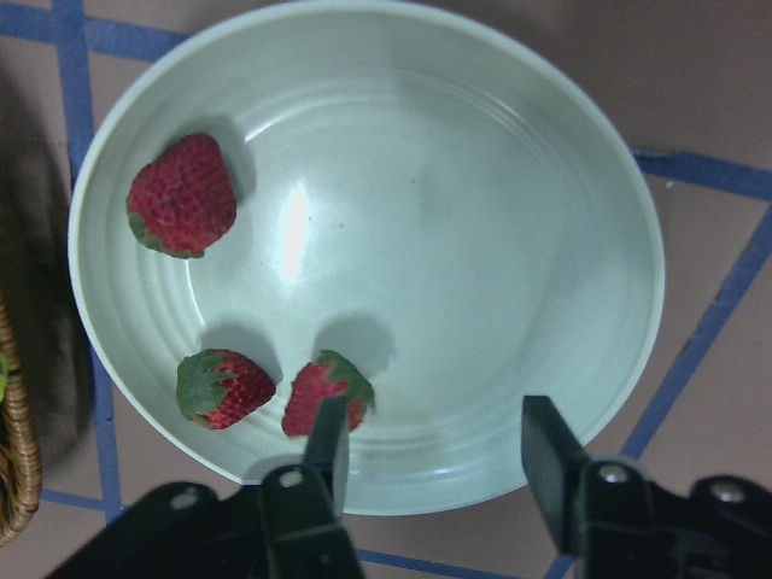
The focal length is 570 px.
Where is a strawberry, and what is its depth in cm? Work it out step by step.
Pixel: (181, 202)
Opposite edges: (141, 242), (223, 160)
Apparent size = √((223 - 141)² + (242 - 160)²) = 116 px
True size ≈ 3.5 cm
Depth = focal length × true size / apparent size = 570 × 3.5 / 116 = 17.2 cm
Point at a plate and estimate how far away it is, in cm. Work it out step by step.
Pixel: (446, 226)
Opposite edges: (70, 258), (662, 258)
Apparent size = 662 - 70 = 592 px
True size ≈ 18.8 cm
Depth = focal length × true size / apparent size = 570 × 18.8 / 592 = 18.1 cm
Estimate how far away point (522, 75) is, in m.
0.152
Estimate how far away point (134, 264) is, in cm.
19.6
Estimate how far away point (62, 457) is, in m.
0.277
